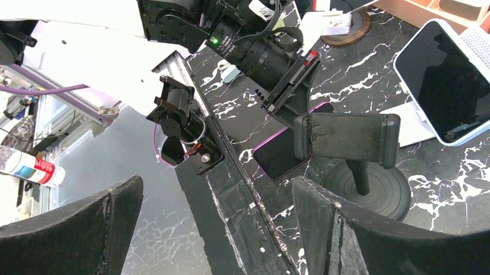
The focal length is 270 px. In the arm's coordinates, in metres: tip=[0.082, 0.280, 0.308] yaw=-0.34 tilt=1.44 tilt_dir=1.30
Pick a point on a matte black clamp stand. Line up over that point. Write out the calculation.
Matte black clamp stand: at (355, 138)
Spot straight below the gripper: (324, 256)
Offset right in the picture ≈ 0.077 m
Offset up in the picture ≈ 0.047 m
Picture right, in the arm's axes = (cos(yaw), sin(yaw)) = (cos(-0.34), sin(-0.34)) = (0.943, -0.333)
Picture up, in the arm's axes = (-sin(yaw), cos(yaw)) = (0.333, 0.943)
Move = offset right · picture right + offset up · picture up = 0.077 · (0.943, -0.333) + 0.047 · (0.333, 0.943) = (0.088, 0.019) m
Target = tip + move = (0.082, 0.280) + (0.088, 0.019) = (0.170, 0.299) m
Distance to move = √(0.088² + 0.019²) = 0.090 m
Lined up to begin with (within 0.02 m)? 0.090 ≥ 0.02, so no
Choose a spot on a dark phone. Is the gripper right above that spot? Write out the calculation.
Dark phone: at (274, 153)
Spot straight below the gripper: (324, 256)
Offset right in the picture ≈ -0.051 m
Offset up in the picture ≈ 0.178 m
Picture right, in the arm's axes = (cos(yaw), sin(yaw)) = (cos(-0.34), sin(-0.34)) = (0.943, -0.333)
Picture up, in the arm's axes = (-sin(yaw), cos(yaw)) = (0.333, 0.943)
Move = offset right · picture right + offset up · picture up = -0.051 · (0.943, -0.333) + 0.178 · (0.333, 0.943) = (0.011, 0.185) m
Target = tip + move = (0.082, 0.280) + (0.011, 0.185) = (0.093, 0.465) m
Distance to move = √(0.011² + 0.185²) = 0.185 m
Lined up (within 0.02 m)? 0.185 ≥ 0.02, so no
